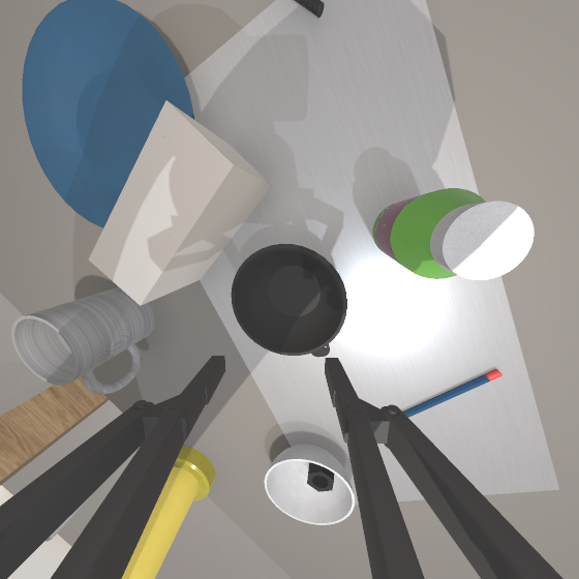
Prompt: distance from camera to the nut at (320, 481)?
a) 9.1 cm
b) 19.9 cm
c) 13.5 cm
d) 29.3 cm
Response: d) 29.3 cm

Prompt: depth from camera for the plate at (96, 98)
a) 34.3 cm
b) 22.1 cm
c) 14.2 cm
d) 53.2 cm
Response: b) 22.1 cm

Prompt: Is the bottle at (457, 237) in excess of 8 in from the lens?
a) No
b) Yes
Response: a) No

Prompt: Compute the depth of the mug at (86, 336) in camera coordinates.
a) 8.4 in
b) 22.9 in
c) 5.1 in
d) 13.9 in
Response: a) 8.4 in

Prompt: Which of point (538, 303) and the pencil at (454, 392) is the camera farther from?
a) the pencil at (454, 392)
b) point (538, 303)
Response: a) the pencil at (454, 392)

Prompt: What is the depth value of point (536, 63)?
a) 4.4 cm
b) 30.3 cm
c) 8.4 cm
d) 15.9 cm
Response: d) 15.9 cm

